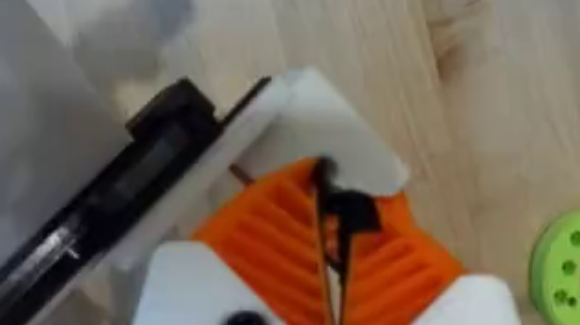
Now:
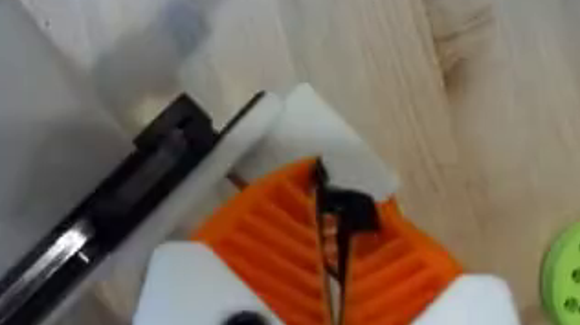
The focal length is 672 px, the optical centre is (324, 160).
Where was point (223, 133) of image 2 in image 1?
[226, 122]
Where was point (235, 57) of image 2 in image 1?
[223, 39]
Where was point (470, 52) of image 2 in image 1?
[464, 38]
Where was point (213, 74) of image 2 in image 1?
[200, 55]
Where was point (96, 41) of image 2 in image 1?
[75, 19]
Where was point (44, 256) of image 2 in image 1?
[32, 256]
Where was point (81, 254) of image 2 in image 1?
[72, 252]
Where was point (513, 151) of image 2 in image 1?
[505, 140]
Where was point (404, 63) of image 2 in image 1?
[397, 48]
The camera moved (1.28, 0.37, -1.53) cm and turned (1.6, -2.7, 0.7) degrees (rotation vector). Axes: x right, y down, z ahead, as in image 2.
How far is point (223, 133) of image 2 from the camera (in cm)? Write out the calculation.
Match in image 1: (226, 122)
Lens distortion: small
Corrected for the turn = (226, 122) rotated by (-1.6, 2.7, -0.7) degrees = (258, 142)
Disparity in x = 258 - 223 = 35 px
Pixels from centre = 258 - 324 = -66 px
Depth = (focal length * move right - pixels from centre * move ahead) / disparity = (672 * 1.28 - (-66) * (-1.53)) / 35 = (860.16 - 100.98) / 35 = 759.18 / 35 = 21.7 cm
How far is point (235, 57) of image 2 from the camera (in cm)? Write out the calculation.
Match in image 1: (223, 39)
Lens distortion: small
Corrected for the turn = (223, 39) rotated by (-1.6, 2.7, -0.7) degrees = (254, 60)
Disparity in x = 254 - 235 = 19 px
Pixels from centre = 254 - 324 = -70 px
Depth = (focal length * move right - pixels from centre * move ahead) / disparity = (672 * 1.28 - (-70) * (-1.53)) / 19 = (860.16 - 107.1) / 19 = 753.06 / 19 = 39.6 cm
